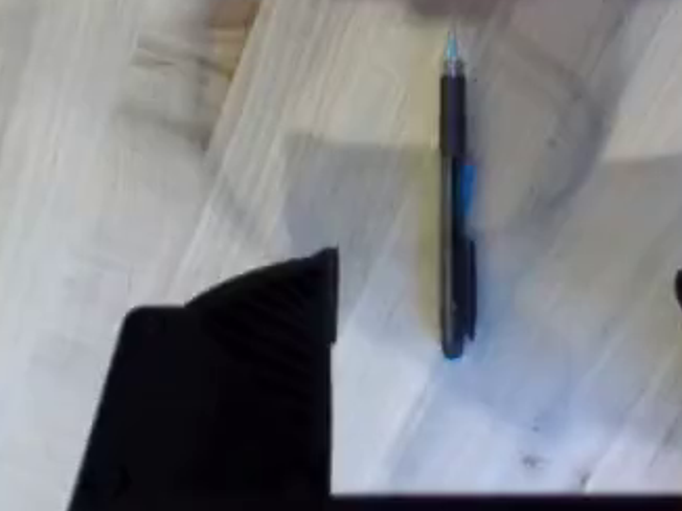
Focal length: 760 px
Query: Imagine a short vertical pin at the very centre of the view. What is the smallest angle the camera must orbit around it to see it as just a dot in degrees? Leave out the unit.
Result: 18
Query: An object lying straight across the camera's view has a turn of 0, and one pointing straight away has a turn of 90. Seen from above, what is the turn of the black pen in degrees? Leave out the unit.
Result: 88
